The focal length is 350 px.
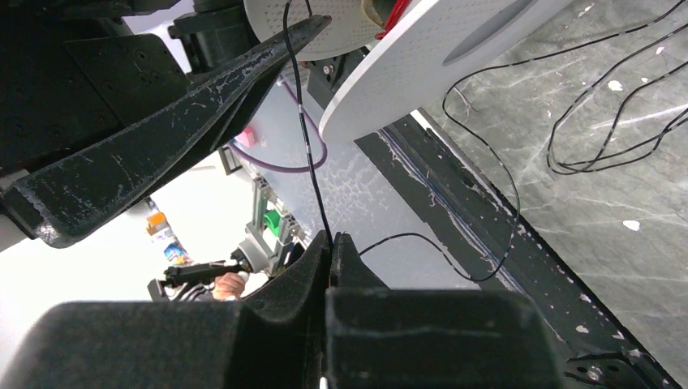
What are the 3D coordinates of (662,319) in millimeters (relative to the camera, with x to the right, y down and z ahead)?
(250, 102, 279)

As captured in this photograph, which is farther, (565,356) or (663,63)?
(565,356)

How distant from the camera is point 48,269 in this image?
7.297 feet

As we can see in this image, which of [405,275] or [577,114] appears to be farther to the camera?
[405,275]

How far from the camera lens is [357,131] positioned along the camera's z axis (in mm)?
191

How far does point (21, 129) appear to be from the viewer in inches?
4.18

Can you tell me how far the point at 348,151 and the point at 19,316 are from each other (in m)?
2.702

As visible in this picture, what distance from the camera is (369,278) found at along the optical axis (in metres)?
0.092

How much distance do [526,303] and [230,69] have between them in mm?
128

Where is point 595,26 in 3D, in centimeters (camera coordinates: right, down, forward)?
(15.7, -10.6, 22.2)

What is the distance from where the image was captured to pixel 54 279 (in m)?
2.226

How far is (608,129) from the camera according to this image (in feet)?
0.802

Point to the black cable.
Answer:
(310, 165)

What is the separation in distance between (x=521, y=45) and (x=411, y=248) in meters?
0.306

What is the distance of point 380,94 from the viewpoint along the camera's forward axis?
15.2 centimetres

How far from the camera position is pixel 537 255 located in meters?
0.342

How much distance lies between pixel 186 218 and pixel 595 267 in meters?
2.706

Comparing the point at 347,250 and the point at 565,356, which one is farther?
the point at 565,356
